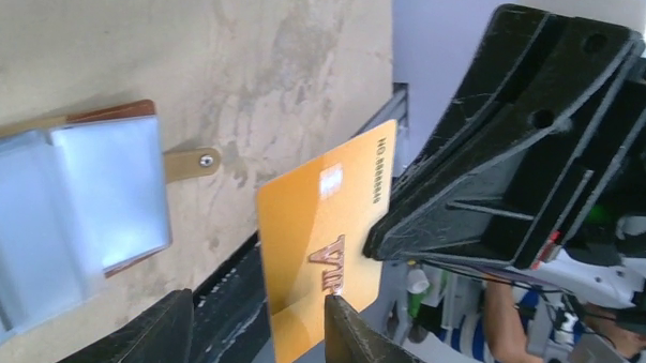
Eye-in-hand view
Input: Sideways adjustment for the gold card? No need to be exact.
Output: right: 0.02 m
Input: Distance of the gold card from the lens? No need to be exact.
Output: 0.14 m
